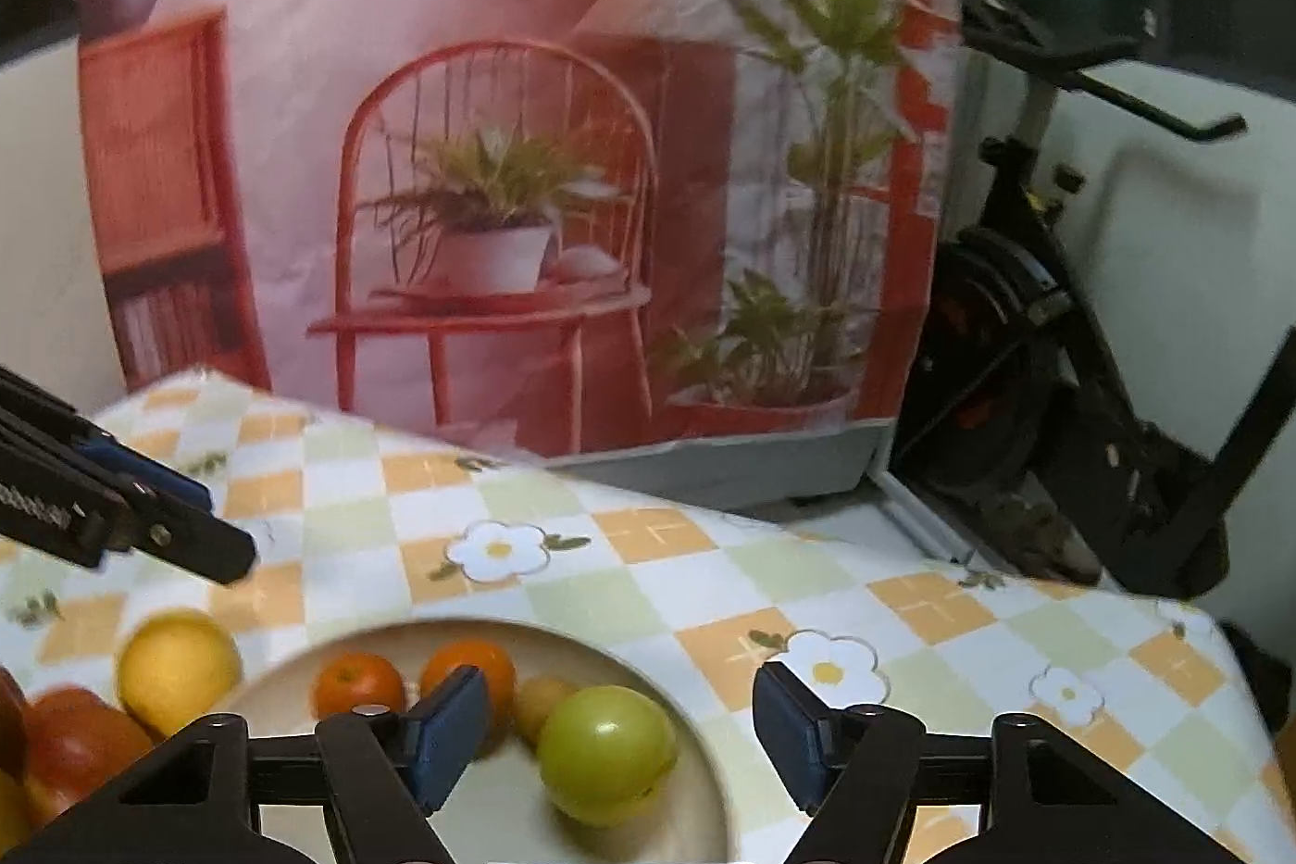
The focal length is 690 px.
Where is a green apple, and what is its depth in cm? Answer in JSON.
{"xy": [607, 753], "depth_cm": 20.2}
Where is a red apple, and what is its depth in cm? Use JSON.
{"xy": [75, 744], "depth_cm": 17.0}
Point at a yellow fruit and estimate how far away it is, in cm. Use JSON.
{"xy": [179, 669], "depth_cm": 21.7}
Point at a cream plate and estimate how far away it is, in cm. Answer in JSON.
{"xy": [709, 785], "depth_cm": 21.3}
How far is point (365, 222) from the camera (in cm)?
75.6
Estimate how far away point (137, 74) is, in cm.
54.0
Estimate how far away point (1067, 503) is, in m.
0.981
